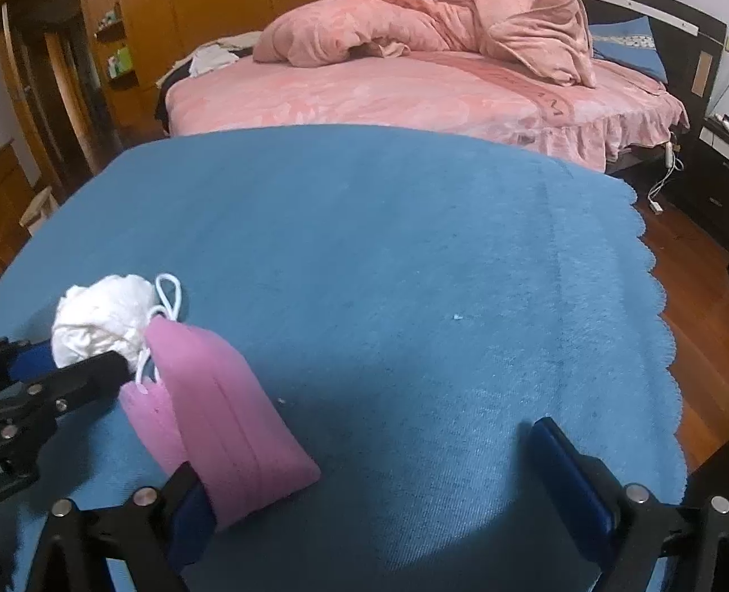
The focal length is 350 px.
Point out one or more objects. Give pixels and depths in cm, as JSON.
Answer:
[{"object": "pink mask", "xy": [221, 413], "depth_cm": 10.0}]

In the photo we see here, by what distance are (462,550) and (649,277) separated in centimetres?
19.2

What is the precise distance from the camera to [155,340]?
0.115m

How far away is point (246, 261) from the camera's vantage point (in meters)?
0.176

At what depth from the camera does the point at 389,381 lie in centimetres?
12.5

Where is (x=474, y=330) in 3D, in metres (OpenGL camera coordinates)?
(0.045, -0.014, -0.137)

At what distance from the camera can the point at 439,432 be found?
0.363 ft

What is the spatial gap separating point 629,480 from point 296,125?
355mm

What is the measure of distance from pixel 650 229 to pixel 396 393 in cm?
139.1

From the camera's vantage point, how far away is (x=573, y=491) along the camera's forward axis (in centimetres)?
6.8

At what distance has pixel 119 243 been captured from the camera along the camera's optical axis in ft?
0.694

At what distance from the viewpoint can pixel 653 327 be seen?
137 mm

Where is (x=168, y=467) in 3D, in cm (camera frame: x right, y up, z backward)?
(-7.3, -6.0, -10.0)

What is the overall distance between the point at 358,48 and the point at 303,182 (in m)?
0.824

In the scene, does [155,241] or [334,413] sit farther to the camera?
[155,241]

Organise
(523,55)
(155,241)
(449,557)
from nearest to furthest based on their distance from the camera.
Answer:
1. (449,557)
2. (155,241)
3. (523,55)

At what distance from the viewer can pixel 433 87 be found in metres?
0.556

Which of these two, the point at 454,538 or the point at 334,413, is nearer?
the point at 454,538
